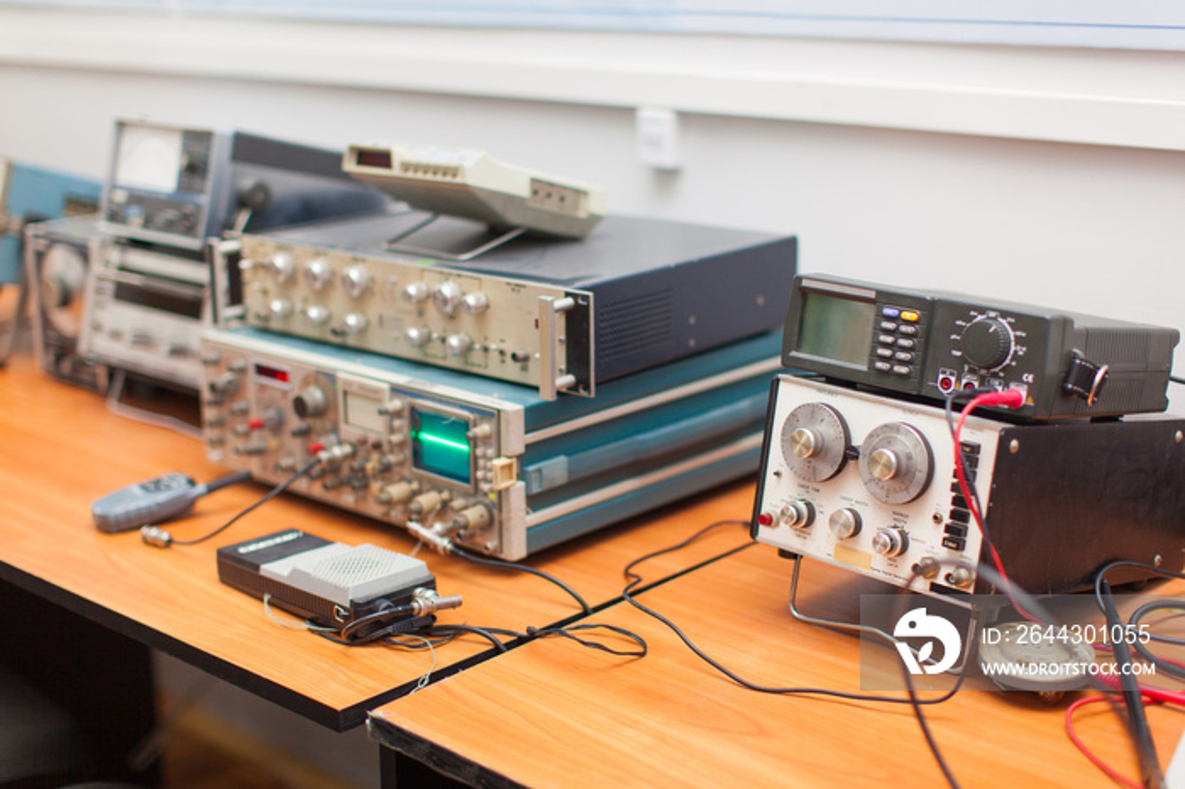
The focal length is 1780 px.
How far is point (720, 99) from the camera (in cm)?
192.4
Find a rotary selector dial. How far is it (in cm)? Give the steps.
Location: (896, 463)
Edges: (891, 422), (901, 503)
Size in pixels = sqrt((901 - 891)^2 + (503 - 422)^2) = 82 px
Actual size: about 6.1 cm
Depth = focal length * actual size / size in pixels = 1780 * 6.1 / 82 = 132.4 cm
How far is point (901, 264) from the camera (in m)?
1.853
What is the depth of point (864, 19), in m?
1.805
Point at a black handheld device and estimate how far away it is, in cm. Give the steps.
Location: (154, 500)
Edges: (92, 517), (249, 473)
Size in pixels = sqrt((249 - 92)^2 + (517 - 473)^2) = 163 px
Actual size: about 15.4 cm
Depth = focal length * actual size / size in pixels = 1780 * 15.4 / 163 = 168.2 cm
